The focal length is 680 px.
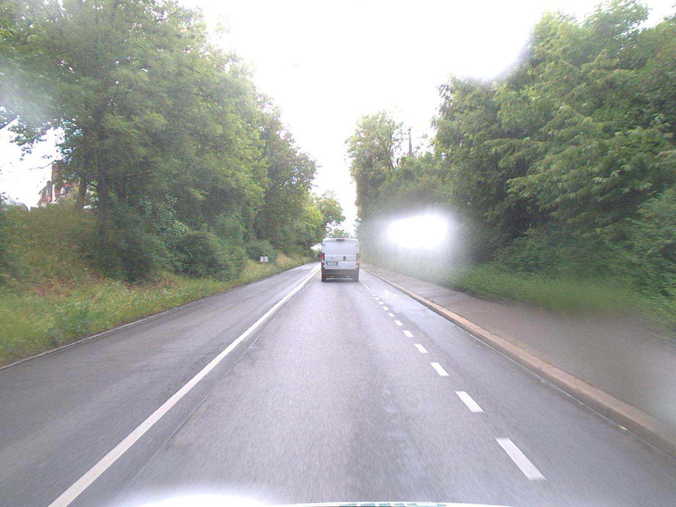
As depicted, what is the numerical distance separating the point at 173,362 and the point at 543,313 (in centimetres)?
807

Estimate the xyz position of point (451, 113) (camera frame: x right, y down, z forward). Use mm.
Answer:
(3846, -4498, 22923)

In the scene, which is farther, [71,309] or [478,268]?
[478,268]

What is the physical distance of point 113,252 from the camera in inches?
947

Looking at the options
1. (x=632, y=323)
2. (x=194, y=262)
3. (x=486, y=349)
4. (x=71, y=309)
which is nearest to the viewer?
(x=632, y=323)

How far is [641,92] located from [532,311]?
4.85m

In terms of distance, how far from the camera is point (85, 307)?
14.5m

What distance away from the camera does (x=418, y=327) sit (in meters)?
13.8

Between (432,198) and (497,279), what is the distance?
15.2 metres

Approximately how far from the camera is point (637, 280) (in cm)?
1163

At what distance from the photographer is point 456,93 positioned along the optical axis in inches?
742

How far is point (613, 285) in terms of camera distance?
12.4 meters

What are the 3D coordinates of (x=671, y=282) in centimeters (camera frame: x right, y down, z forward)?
(516, 43, 1041)

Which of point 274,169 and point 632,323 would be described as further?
point 274,169

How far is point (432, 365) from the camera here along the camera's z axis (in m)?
9.26

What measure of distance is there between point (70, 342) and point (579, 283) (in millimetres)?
9839

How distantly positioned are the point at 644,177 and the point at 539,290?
366cm

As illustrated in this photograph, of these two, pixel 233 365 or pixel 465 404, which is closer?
pixel 465 404

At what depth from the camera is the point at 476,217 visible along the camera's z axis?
80.9 ft

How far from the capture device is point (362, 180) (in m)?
70.0

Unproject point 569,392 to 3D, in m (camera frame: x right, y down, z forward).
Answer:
(2.57, 1.47, 7.52)

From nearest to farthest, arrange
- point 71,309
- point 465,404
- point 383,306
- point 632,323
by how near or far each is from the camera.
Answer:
point 465,404 < point 632,323 < point 71,309 < point 383,306

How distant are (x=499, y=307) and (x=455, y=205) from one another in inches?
355
